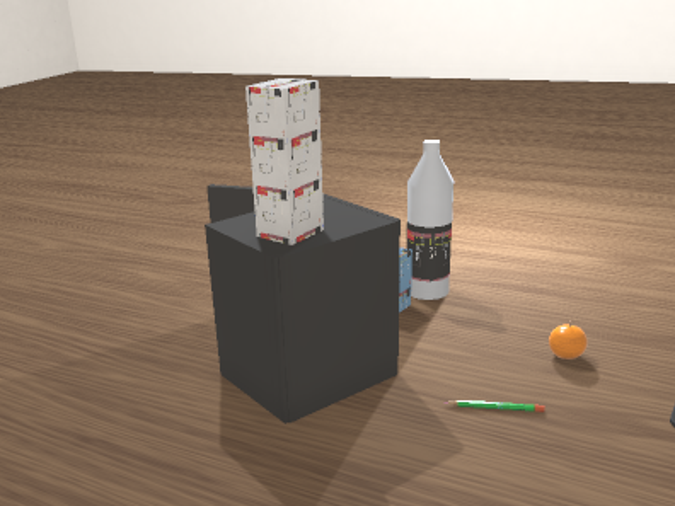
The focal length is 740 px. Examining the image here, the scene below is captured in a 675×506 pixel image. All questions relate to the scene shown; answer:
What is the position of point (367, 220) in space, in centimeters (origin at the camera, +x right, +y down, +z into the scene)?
(4.3, -4.9, 115.7)

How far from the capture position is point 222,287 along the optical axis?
46.03 inches

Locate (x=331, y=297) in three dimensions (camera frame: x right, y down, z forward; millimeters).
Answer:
(-11, 66, 1105)

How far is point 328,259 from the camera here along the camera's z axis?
1.080 meters

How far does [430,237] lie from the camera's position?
4.846 feet

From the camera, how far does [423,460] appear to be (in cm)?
103.3

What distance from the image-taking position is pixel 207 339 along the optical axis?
1.382m

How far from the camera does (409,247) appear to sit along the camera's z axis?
1.510 m

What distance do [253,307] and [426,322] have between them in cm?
44.1

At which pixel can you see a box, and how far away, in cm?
(285, 159), 102.2 cm

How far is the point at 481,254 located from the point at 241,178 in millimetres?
968

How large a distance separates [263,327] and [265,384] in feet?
0.333

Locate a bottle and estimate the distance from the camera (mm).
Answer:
(430, 224), 1467 mm

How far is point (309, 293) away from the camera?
1075mm

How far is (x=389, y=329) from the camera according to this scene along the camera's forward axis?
3.958ft
